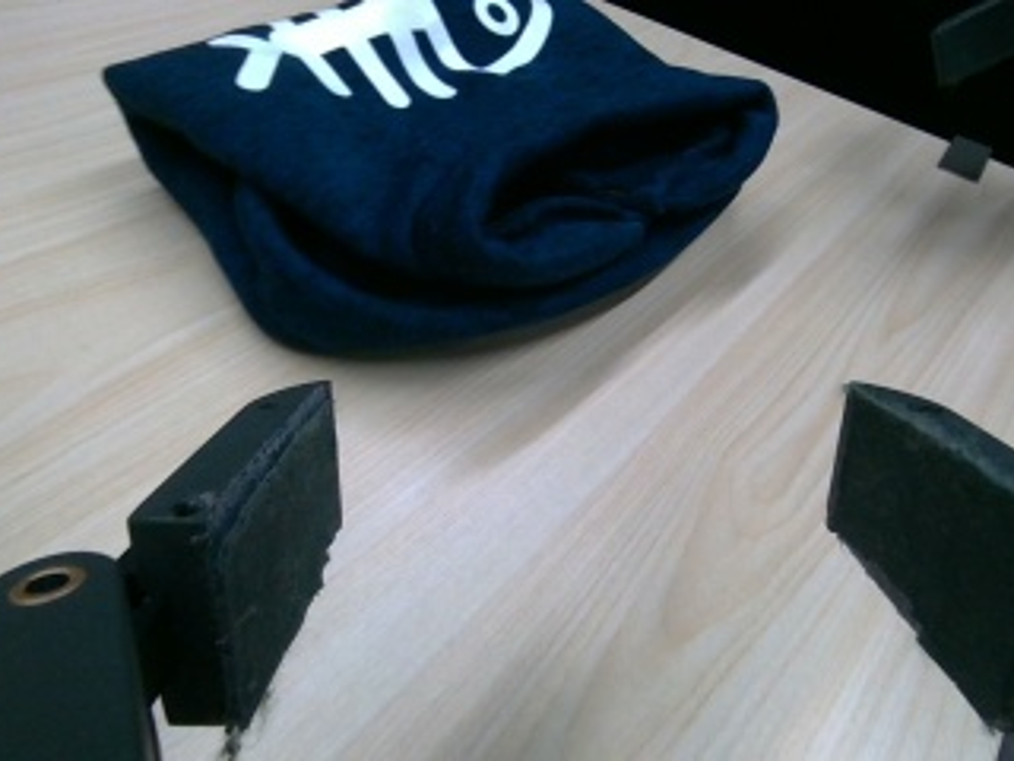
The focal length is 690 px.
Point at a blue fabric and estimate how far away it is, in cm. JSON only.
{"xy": [445, 166], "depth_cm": 19.9}
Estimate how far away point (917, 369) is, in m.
0.236
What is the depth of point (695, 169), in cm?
24.0
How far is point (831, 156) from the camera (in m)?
0.339
